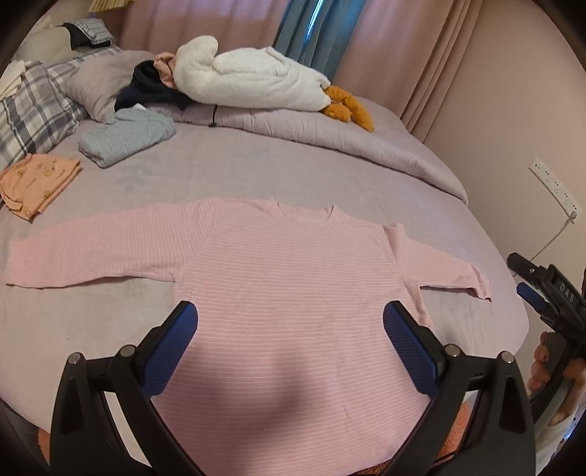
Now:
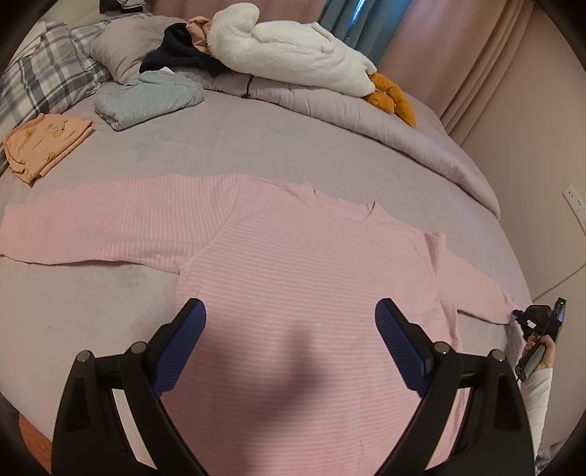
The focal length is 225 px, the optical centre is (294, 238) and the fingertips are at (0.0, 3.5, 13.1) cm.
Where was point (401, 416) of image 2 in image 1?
[379, 383]
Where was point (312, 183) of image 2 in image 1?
[276, 197]
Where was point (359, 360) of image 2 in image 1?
[329, 335]
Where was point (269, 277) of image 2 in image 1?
[246, 276]
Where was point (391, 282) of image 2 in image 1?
[354, 270]
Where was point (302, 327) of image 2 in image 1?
[277, 312]
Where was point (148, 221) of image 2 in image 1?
[144, 242]
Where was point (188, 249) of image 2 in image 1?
[179, 261]
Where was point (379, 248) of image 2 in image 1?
[339, 244]
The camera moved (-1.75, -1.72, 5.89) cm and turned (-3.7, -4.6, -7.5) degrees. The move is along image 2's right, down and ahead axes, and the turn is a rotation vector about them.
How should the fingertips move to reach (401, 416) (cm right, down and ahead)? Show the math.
In image 1: (379, 383)
Lens distortion: too large to triangulate
Depth by eye ≈ 16.8 cm
Right of the camera ≈ 11.8 cm
Down from the camera ≈ 19.6 cm
From the fingertips = (right, down, depth) − fingertips = (11.8, 19.6, 16.8) − (0.0, 3.5, 13.1) = (11.8, 16.1, 3.7) cm
Between the fingers? no
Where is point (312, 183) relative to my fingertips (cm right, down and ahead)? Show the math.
In image 1: (276, 197)
Lens distortion: small
With the camera's turn undone = (276, 197) rotated by (3.7, 4.6, 7.5) degrees = (300, 181)
Disparity in x = 300 − 312 = -12 px
Pixels from centre = 300 − 294 = 6 px
Depth = (focal length × move right − pixels from centre × move ahead) / disparity = (225 × (-1.75) − 6 × 5.89) / (-12) = (-393.75 − 35.34) / (-12) = -429.09 / (-12) = 35.8 cm
Right of the camera ≈ 3.0 cm
Down from the camera ≈ -9.1 cm
From the fingertips = (right, down, depth) − fingertips = (3.0, -9.1, 35.8) − (0.0, 3.5, 13.1) = (3.0, -12.6, 22.7) cm
Between the fingers? no
